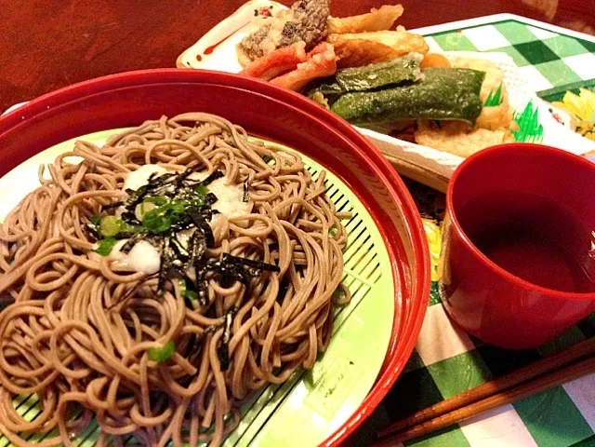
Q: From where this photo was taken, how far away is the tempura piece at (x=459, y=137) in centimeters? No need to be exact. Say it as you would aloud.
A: forty-seven centimetres
